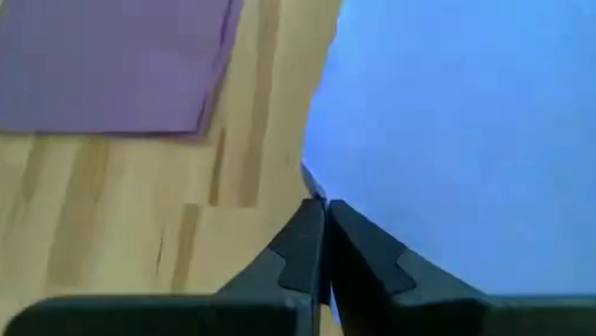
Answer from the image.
Q: Quick one: depth of point column 426, row 237 (metres)? Leave out the unit.
A: 0.156
Q: Quick one: depth of point column 499, row 253 (metres)? Leave out the unit.
A: 0.146
Q: Quick one: depth of point column 176, row 102 (metres)? Leave out the unit.
A: 0.221
Q: Quick one: depth of point column 445, row 85 (metres)? Leave out the unit.
A: 0.169
Q: Quick one: depth of point column 482, row 282 (metres)? Leave out the unit.
A: 0.146
